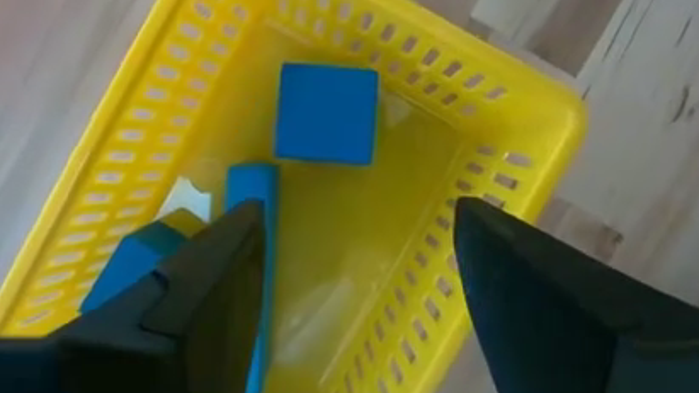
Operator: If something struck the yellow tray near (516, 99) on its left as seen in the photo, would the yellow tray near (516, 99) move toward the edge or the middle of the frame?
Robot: the edge
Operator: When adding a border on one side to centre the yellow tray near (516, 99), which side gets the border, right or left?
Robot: right
